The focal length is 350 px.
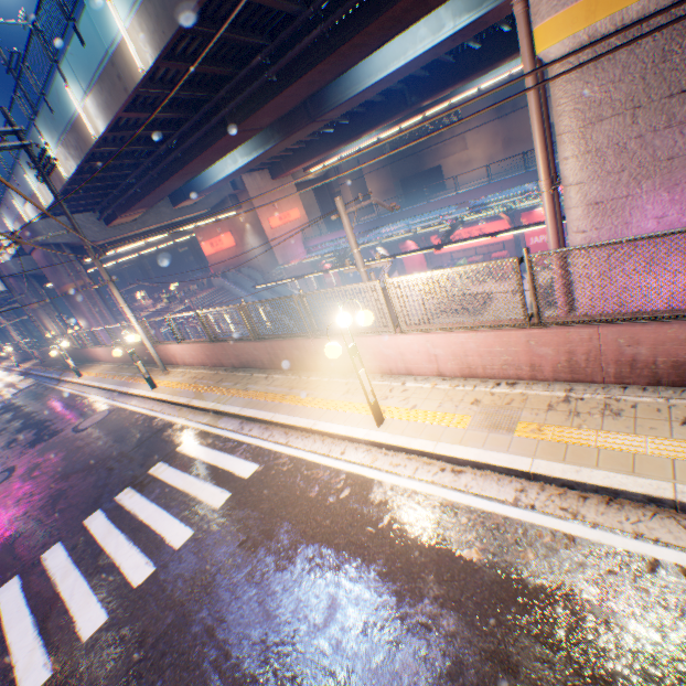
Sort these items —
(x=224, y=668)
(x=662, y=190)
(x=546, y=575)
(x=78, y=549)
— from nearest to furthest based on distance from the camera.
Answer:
(x=546, y=575) → (x=224, y=668) → (x=662, y=190) → (x=78, y=549)

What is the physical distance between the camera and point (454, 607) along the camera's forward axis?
12.1 feet

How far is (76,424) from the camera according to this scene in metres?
13.8

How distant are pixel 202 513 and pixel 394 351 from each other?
15.8 ft

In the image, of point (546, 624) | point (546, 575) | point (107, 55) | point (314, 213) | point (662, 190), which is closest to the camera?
point (546, 624)

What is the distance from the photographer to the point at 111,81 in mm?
12044

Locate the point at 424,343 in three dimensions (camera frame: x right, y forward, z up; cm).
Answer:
(161, 700, -1)

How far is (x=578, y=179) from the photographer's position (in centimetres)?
565

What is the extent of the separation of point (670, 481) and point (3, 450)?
19928 mm

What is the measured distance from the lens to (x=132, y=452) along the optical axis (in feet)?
31.8

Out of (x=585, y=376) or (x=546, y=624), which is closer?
(x=546, y=624)

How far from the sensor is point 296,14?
10424 millimetres

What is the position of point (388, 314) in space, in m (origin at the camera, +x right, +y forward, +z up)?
(0.92, 7.06, 0.56)

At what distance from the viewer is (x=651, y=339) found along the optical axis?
474 cm

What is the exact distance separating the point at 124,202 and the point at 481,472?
25.8 meters

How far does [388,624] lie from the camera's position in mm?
3758

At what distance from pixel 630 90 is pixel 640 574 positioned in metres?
6.00

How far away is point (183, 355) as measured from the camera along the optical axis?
14352 mm

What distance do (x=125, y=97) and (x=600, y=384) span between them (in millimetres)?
16013

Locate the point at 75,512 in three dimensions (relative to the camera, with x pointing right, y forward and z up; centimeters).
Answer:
(-601, 801, -381)

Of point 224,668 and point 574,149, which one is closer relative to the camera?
point 224,668

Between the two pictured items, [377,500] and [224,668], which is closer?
[224,668]

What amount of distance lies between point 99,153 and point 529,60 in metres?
18.5
